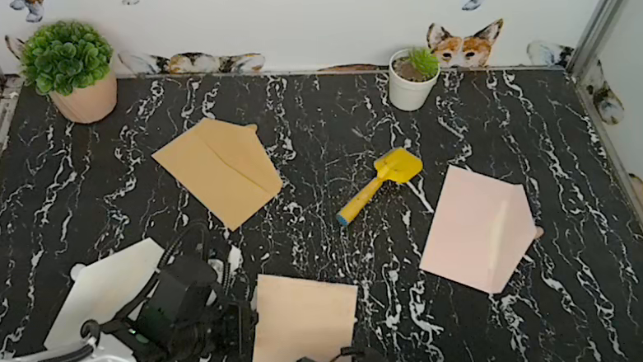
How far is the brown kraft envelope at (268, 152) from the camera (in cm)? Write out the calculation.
Actual size ≈ 12.2 cm
Opposite edges: (252, 123), (284, 181)
Size in the image = sqrt((284 - 252)^2 + (181 - 123)^2) = 66 px
Focal length ≈ 620 px
Depth = focal length * actual size / size in the image = 620 * 12.2 / 66 = 114.6 cm
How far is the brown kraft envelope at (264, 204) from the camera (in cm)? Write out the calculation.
Actual size ≈ 10.7 cm
Opposite edges: (243, 228), (284, 181)
Size in the image = sqrt((284 - 243)^2 + (228 - 181)^2) = 62 px
Depth = focal length * actual size / size in the image = 620 * 10.7 / 62 = 107.0 cm
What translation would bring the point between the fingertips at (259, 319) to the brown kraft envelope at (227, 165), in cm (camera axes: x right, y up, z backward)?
-5.8, 20.9, -20.8
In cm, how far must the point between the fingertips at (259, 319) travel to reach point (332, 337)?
10.9
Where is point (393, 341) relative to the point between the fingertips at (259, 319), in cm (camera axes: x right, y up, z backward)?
19.5, -3.6, -1.1
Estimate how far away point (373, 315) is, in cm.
92.1
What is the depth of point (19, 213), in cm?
104.0
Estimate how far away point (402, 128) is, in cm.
115.6
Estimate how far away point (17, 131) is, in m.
1.158
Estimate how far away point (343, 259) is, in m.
0.983
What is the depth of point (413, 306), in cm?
93.1
